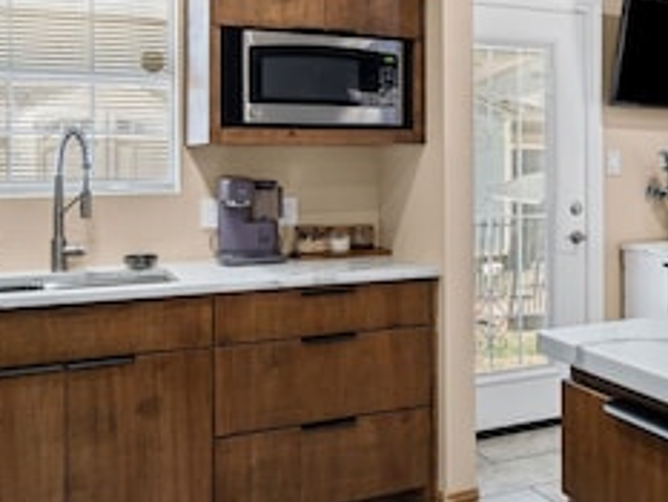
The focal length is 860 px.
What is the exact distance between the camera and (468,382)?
324 cm

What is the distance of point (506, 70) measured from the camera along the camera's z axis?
4.00 meters

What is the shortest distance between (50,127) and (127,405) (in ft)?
3.79

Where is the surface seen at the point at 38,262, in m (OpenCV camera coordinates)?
(-1.05, 0.02, 3.42)

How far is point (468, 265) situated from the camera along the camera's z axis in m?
3.20

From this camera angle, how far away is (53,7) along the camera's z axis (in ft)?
11.1

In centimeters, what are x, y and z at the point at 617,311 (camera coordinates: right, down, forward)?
(148, 31, 435)

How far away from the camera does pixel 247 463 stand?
10.0ft

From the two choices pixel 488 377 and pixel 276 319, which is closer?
pixel 276 319

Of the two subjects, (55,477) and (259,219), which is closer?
(55,477)

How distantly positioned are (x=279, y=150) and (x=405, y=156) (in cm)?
53

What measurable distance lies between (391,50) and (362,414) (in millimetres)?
1357

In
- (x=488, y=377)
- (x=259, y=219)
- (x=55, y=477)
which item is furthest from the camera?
(x=488, y=377)

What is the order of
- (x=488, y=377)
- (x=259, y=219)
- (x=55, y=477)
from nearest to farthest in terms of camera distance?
1. (x=55, y=477)
2. (x=259, y=219)
3. (x=488, y=377)

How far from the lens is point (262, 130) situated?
321 centimetres

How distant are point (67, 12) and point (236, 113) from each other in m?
0.80

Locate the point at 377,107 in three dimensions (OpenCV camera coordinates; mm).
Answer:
(176, -554, 3267)

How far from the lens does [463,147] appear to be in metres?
3.17

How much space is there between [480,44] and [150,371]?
2105mm

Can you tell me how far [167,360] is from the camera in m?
2.95

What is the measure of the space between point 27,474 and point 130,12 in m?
1.71

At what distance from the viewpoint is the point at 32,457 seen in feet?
9.39

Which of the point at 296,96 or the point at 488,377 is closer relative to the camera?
the point at 296,96
